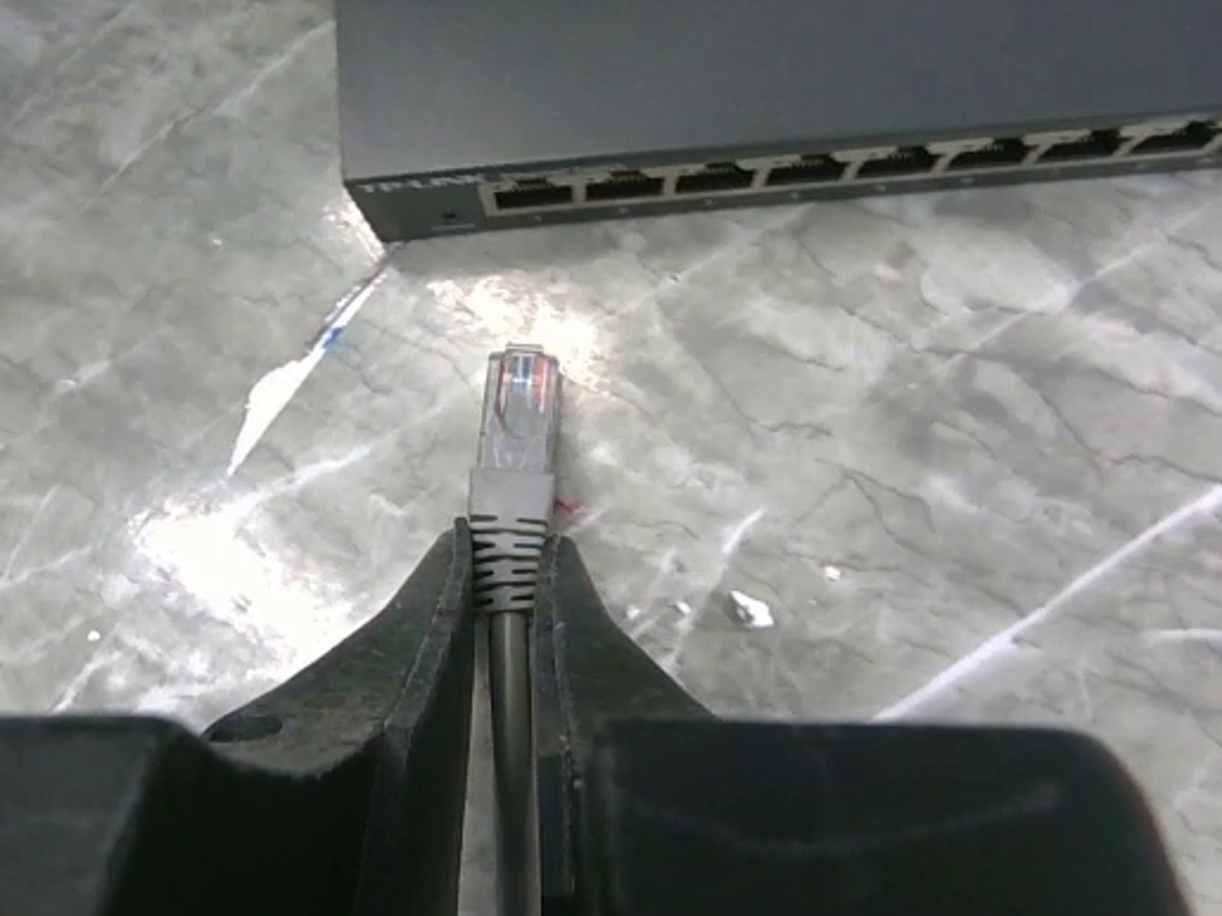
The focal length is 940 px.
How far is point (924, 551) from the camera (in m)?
0.152
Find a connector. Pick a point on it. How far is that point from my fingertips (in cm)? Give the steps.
Where the fingertips would meet: pixel (506, 559), depth ≈ 14.9 cm
Connector: pixel (508, 482), depth ≈ 14.6 cm
Ahead = object depth − fingertip depth = 14.6 − 14.9 = -0.3 cm
Right of the fingertips ≈ 0.1 cm
Down from the fingertips ≈ -1.2 cm
Total distance = √(ahead² + right² + down²) = √((-0.3)² + 0.1² + (-1.2)²) = 1.2 cm
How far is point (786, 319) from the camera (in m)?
0.159
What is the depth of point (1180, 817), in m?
0.144
